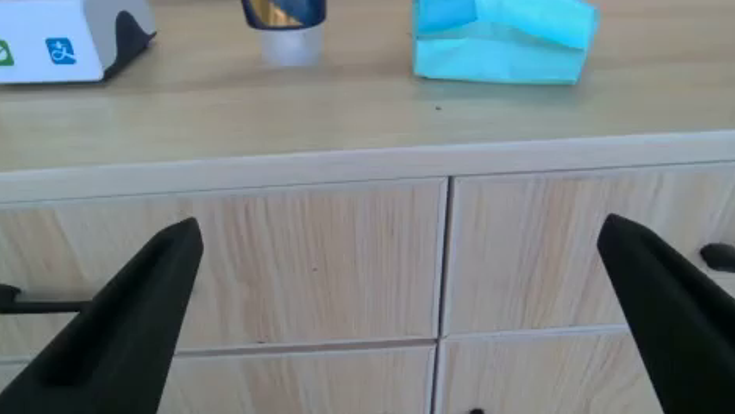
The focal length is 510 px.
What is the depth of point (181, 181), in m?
0.25
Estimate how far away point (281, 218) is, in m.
0.27
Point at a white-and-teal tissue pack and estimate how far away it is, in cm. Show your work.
Position in the image: (505, 25)
Edges: (414, 28), (596, 28)
Size in the image = 596 - 414 = 182 px
Actual size: about 9.5 cm
Distance from the camera = focal length * actual size / size in the image = 510 * 9.5 / 182 = 26.6 cm
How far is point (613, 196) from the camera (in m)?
0.26
